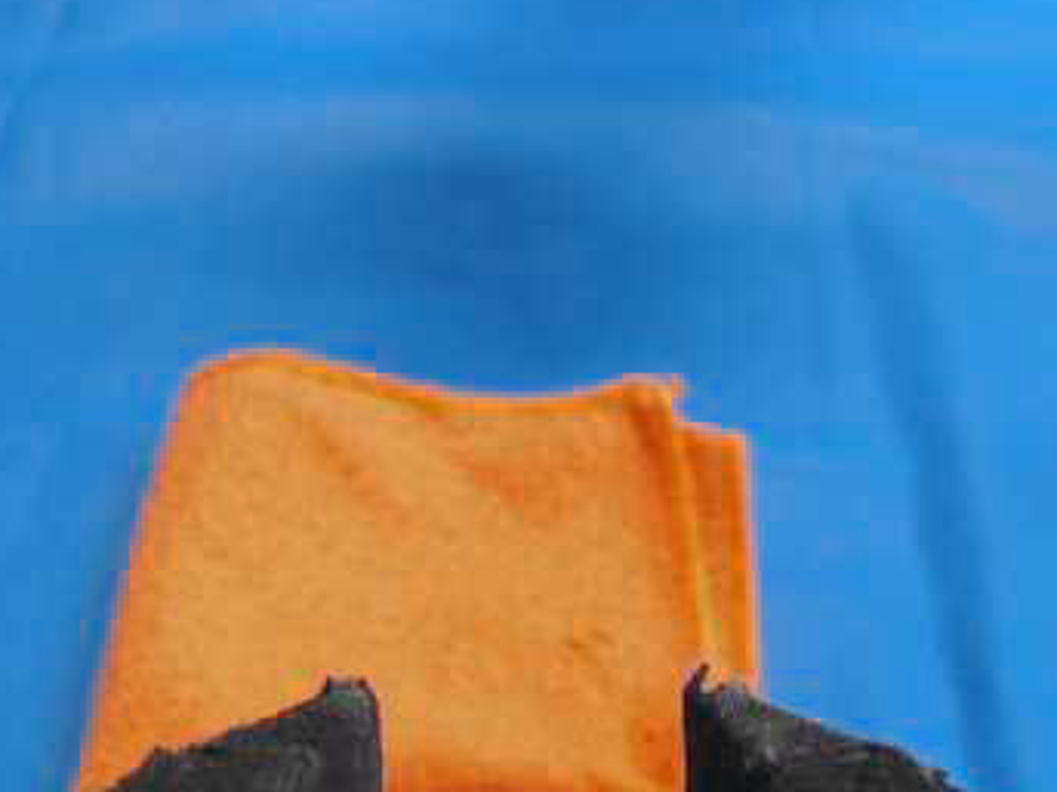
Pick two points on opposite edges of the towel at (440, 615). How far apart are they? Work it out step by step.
Physical span ≈ 14.6 cm
Edge pixels: (122, 593), (755, 638)
Apparent span = √((755 - 122)² + (638 - 593)²) = 635 px
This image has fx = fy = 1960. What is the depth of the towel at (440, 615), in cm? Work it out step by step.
Depth = focal length × physical span / apparent span = 1960 × 14.6 / 635 = 45.1 cm
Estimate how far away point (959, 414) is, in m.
0.54
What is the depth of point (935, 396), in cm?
54.2
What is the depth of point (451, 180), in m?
0.62
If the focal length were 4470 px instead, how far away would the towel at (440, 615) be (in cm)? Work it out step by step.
Depth = focal length × physical span / apparent span = 4470 × 14.6 / 635 = 102.8 cm
